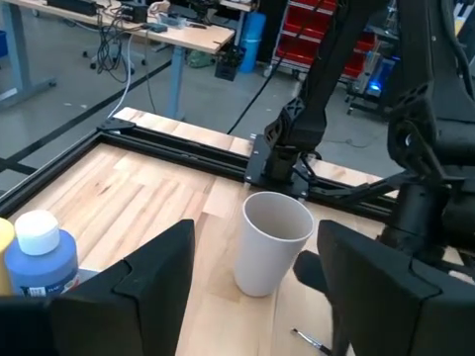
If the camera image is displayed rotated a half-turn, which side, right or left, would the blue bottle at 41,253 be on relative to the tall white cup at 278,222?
Right

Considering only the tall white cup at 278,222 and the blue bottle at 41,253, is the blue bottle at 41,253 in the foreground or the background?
The foreground

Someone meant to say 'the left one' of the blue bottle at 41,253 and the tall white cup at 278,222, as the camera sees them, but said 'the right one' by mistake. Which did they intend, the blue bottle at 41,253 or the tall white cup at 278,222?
The blue bottle

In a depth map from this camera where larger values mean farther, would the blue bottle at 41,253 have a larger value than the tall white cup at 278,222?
No

